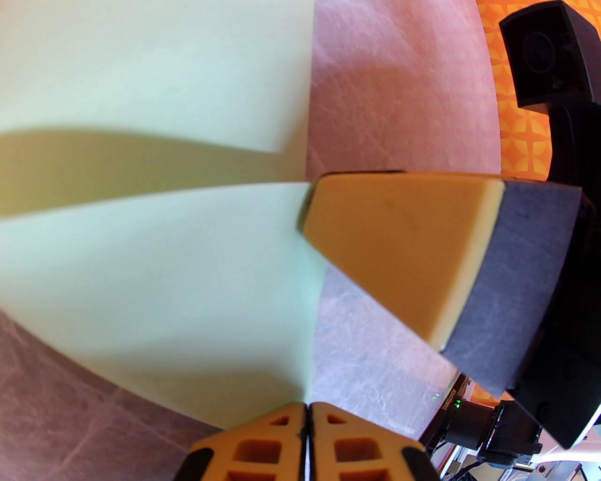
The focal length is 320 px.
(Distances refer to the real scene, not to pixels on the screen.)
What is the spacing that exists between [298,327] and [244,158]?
53mm

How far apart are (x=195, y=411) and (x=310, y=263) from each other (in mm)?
54

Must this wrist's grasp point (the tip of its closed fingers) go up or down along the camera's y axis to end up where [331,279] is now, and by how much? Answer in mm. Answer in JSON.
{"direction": "up", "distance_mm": 37}

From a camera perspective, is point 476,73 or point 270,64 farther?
point 476,73

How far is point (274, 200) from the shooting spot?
0.265 feet

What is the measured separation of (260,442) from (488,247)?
0.223 ft

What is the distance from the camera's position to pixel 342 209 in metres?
0.067

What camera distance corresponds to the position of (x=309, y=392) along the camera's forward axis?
106mm

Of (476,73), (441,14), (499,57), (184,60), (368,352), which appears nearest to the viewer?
(184,60)

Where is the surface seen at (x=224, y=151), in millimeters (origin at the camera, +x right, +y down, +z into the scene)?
(-17, -23, 67)

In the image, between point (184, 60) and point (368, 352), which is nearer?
point (184, 60)

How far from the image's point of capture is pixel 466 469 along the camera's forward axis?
0.256 m

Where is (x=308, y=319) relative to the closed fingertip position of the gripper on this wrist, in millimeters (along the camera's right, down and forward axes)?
(8, -24, 7)

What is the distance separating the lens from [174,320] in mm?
65

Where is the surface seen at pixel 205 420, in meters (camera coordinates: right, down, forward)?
(-0.025, 0.046, 0.074)

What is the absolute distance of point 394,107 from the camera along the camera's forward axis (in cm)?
12.3

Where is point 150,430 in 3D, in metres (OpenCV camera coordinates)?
(-0.037, 0.044, 0.061)

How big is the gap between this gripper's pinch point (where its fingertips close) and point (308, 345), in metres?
0.020

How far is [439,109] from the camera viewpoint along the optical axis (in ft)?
0.544

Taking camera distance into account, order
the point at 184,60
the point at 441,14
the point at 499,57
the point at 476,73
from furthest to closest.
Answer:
the point at 499,57 → the point at 476,73 → the point at 441,14 → the point at 184,60

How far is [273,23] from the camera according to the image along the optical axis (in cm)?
6.9

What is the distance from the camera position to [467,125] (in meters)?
0.225

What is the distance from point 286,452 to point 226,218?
5.6 cm

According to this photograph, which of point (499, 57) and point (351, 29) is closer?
point (351, 29)

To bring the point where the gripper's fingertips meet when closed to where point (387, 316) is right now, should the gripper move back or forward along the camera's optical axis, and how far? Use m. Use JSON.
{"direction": "forward", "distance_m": 0.052}

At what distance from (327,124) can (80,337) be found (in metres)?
0.088

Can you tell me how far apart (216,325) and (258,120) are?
0.168ft
